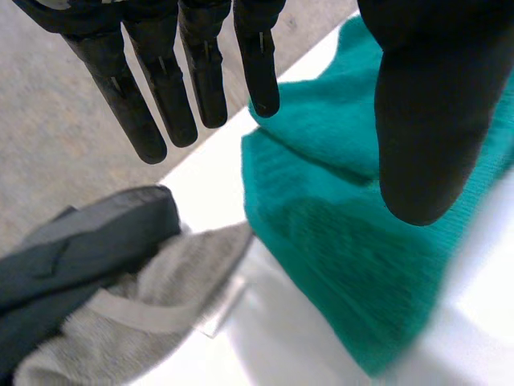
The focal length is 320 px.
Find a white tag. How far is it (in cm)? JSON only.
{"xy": [210, 323], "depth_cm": 20.9}
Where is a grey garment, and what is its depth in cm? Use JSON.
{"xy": [132, 323], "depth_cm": 22.6}
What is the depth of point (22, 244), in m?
0.317
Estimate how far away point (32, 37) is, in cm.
51.3
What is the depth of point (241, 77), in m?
0.679
